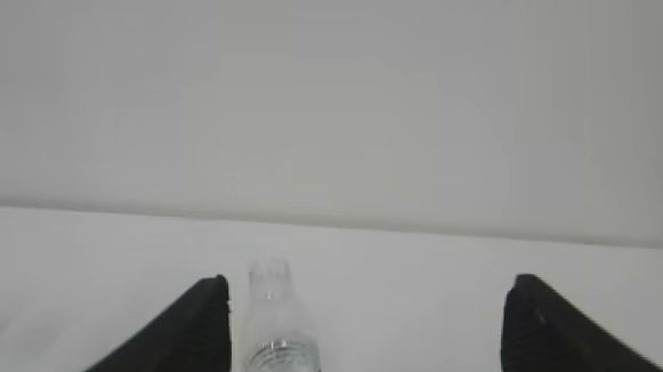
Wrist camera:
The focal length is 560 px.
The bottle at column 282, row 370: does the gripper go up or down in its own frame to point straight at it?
down
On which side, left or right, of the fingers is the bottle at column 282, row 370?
left
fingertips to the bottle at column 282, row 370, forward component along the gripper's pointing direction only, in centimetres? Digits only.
21.5
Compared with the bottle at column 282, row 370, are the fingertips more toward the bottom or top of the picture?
top
